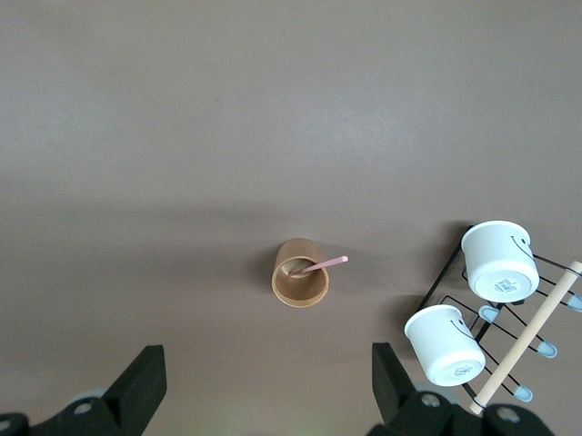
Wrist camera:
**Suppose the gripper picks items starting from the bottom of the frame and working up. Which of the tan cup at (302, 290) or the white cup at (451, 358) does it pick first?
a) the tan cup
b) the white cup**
b)

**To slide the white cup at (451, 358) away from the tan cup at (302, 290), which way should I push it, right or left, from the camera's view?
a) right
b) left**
a)

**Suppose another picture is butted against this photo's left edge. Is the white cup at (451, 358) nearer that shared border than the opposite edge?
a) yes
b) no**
b)

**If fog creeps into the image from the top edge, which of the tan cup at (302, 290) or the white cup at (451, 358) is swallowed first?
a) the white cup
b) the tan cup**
b)

